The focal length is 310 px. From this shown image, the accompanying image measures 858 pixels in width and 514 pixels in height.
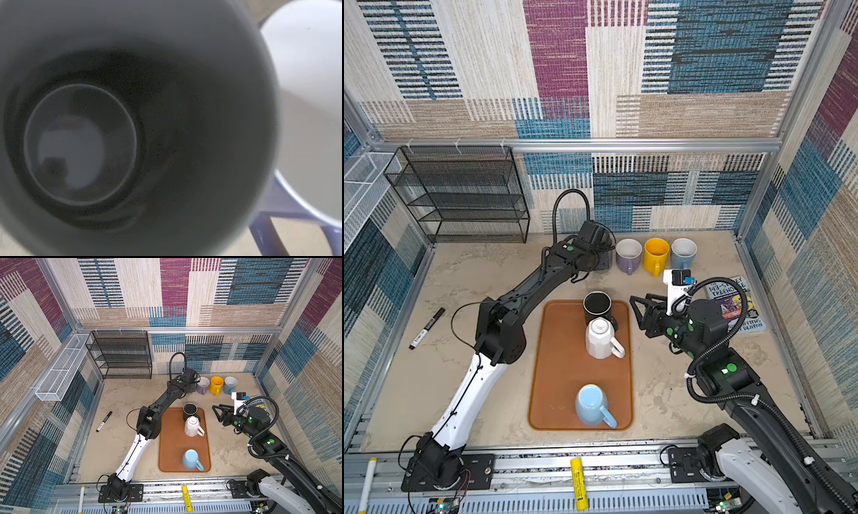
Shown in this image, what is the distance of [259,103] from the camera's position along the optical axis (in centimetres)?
8.9

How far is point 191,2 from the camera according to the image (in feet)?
0.294

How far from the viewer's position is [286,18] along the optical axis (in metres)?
0.138

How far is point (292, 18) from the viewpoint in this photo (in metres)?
0.140

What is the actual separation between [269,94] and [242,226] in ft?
0.107

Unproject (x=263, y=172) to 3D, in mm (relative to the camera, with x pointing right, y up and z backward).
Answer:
(22, -10, -84)

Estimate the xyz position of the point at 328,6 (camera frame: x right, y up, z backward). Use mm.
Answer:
(65, 49, -143)

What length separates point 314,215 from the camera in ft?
0.405

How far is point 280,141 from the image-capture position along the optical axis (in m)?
0.086

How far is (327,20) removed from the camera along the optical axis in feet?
0.489

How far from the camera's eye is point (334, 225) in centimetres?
12.5

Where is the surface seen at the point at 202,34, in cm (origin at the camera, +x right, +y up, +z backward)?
(0.9, 2.7, -9.5)

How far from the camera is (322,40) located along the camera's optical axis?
0.157 meters
